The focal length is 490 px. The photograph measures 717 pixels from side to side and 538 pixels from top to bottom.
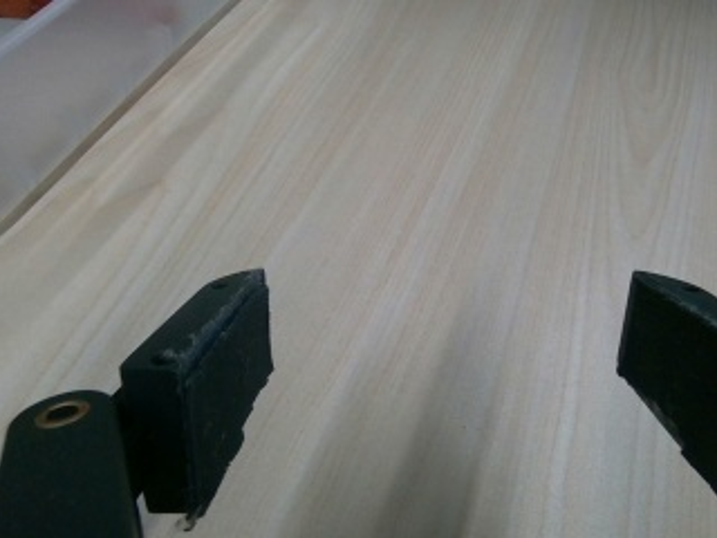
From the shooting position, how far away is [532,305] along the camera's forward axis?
160 millimetres

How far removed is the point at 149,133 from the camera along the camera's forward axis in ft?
0.619

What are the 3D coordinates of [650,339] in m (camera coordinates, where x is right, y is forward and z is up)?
(0.051, 0.080, -0.012)

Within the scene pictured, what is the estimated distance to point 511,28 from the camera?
0.242 metres

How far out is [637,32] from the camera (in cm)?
25.1

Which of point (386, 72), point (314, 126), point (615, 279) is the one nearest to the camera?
point (615, 279)

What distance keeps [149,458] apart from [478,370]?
0.103 m

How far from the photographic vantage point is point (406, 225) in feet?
0.571

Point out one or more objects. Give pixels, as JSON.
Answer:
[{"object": "clear plastic bin", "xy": [28, 124]}]

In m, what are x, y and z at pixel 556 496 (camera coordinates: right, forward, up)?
(0.055, 0.130, -0.063)

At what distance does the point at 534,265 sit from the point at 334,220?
2.86 inches

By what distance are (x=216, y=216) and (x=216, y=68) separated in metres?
0.077

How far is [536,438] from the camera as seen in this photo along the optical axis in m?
0.137

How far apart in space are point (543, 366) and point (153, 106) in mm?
173

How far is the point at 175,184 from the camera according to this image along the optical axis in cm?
17.7

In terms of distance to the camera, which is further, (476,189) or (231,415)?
(476,189)

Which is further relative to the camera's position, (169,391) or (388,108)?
(388,108)

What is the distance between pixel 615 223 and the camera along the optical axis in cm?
18.1
